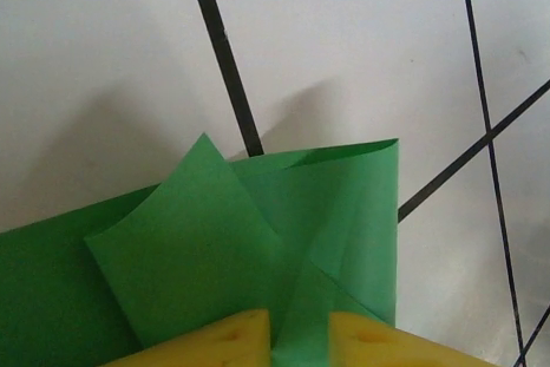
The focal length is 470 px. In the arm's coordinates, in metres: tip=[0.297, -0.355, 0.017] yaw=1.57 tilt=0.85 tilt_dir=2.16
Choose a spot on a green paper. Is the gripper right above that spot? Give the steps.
Green paper: pixel (287, 233)
Going straight down, the gripper lands at: (289, 331)
Gap right in the picture ≈ -0.001 m
Gap up in the picture ≈ 0.021 m
Picture right, in the arm's axes = (cos(yaw), sin(yaw)) = (cos(1.57), sin(1.57)) = (0.001, 1.000)
Picture up, in the arm's axes = (-sin(yaw), cos(yaw)) = (-1.000, 0.001)
Move = gap right × picture right + gap up × picture up = -0.001 × (0.001, 1.000) + 0.021 × (-1.000, 0.001) = (-0.021, -0.001) m
Target = tip + move = (0.297, -0.355) + (-0.021, -0.001) = (0.276, -0.356) m
Distance to move = √((-0.021)² + (-0.001)²) = 0.021 m
Lined up (within 0.02 m)? 0.021 ≥ 0.02, so no
